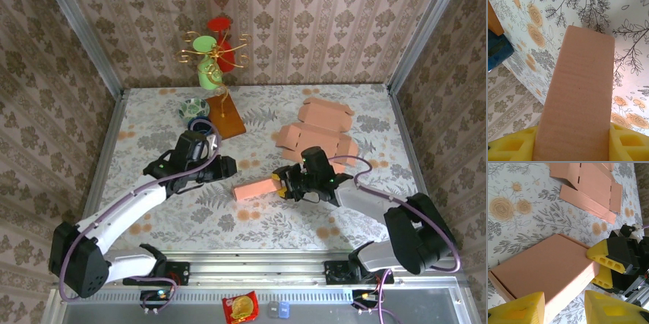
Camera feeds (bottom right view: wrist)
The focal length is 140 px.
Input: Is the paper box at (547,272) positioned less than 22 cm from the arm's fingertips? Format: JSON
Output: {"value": true}
